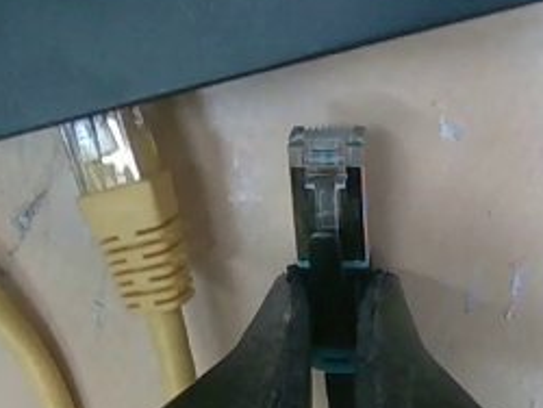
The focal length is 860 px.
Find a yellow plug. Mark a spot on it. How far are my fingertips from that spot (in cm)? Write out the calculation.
Where the fingertips would meet: at (343, 293), depth ~ 14.9 cm
Yellow plug: at (131, 207), depth ~ 13.2 cm
Forward = object depth - fingertip depth = 13.2 - 14.9 = -1.7 cm
Right of the fingertips ~ -3.2 cm
Down from the fingertips ~ -1.5 cm
Straight-line distance = sqrt(forward**2 + right**2 + down**2) = sqrt((-1.7)**2 + (-3.2)**2 + (-1.5)**2) = 3.9 cm
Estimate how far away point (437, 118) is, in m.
0.141
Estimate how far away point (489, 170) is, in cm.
14.1
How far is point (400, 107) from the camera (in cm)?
14.1
